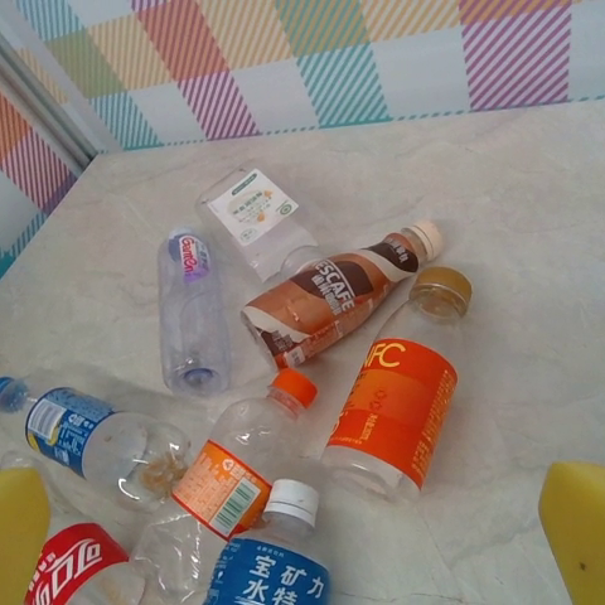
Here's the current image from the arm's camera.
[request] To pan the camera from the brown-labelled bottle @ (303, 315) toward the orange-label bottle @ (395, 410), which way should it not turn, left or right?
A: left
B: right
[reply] A
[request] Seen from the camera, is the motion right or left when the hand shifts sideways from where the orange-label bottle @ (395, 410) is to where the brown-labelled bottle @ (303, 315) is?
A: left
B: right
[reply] A
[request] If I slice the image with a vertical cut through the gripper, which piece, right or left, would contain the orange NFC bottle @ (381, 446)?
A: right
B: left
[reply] A
